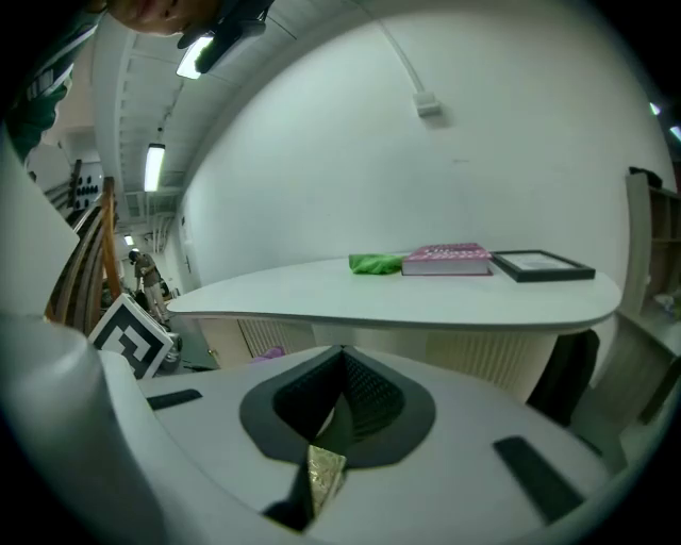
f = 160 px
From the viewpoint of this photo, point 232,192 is 109.1 centimeters away.
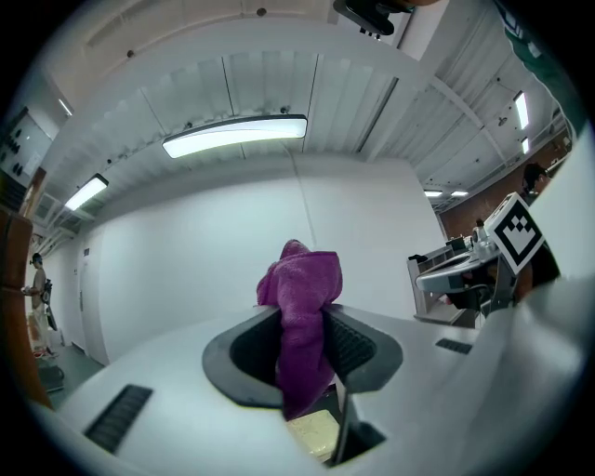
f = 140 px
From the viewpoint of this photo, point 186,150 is 82.9 centimeters away.
